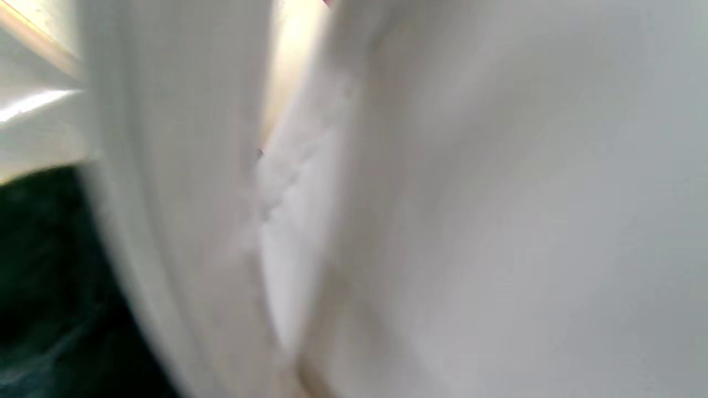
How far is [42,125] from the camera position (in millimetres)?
411

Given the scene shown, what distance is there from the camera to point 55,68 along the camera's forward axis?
45.7 cm

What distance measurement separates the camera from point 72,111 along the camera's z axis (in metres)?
0.436

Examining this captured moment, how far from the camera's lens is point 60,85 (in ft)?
1.465

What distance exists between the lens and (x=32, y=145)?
39.4 centimetres
